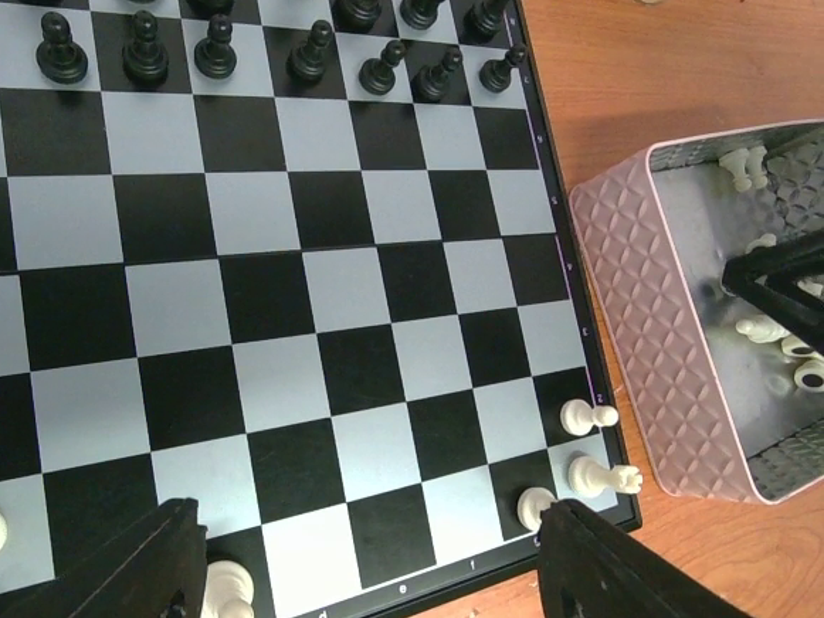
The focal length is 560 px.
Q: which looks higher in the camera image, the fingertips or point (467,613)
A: The fingertips are higher in the camera image.
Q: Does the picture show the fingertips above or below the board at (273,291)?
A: The fingertips appear below the board at (273,291) in the picture.
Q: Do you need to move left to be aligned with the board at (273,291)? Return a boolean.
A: true
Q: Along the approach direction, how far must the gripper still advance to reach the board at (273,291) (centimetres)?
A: Looks like 12.1 centimetres.
